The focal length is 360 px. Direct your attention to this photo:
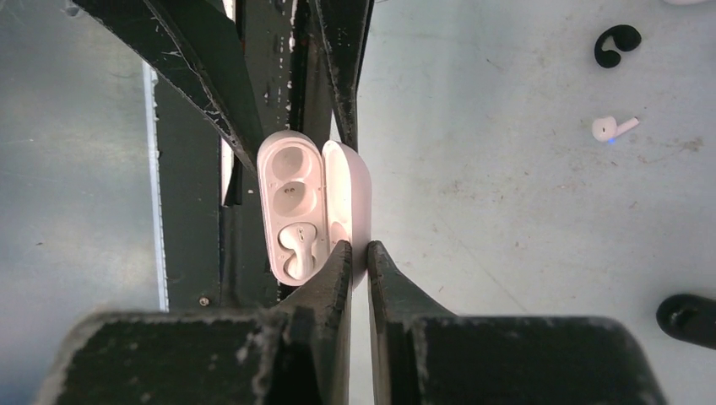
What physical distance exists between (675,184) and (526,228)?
0.110 metres

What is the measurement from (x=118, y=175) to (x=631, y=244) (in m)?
0.448

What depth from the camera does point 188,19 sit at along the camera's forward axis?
10.3cm

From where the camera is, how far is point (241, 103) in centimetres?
12.8

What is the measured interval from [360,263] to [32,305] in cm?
46.2

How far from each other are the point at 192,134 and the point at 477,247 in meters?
0.262

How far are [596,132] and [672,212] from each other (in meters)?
0.092

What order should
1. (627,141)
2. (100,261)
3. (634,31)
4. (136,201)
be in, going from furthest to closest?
1. (100,261)
2. (136,201)
3. (627,141)
4. (634,31)

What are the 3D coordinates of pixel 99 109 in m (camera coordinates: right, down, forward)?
(-0.231, -0.083, 0.317)

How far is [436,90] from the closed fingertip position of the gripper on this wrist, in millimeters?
172

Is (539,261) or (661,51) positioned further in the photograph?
(539,261)

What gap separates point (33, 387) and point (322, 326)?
0.590m

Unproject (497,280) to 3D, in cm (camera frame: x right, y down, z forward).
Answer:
(11.9, 6.8, 31.5)

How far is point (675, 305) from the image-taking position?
0.286m

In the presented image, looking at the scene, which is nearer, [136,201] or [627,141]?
[627,141]

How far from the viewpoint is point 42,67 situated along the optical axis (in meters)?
0.312

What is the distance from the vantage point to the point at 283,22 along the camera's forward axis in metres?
0.274

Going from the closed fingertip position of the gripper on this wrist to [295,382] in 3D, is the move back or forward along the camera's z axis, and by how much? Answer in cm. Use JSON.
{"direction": "back", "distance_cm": 10.2}

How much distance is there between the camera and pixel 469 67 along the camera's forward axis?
266 millimetres

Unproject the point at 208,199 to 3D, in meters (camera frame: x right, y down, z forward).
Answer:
(-0.138, -0.003, 0.327)

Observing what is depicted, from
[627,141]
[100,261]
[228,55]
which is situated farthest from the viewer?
[100,261]

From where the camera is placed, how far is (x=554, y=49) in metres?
0.254

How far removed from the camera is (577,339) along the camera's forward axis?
0.108ft

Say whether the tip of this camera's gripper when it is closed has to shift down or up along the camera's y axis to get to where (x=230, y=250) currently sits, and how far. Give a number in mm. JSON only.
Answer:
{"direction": "down", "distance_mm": 27}

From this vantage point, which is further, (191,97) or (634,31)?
(634,31)

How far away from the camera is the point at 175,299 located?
36.9cm

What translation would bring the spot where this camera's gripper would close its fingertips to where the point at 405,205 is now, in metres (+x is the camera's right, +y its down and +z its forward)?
(0.038, -0.016, 0.157)
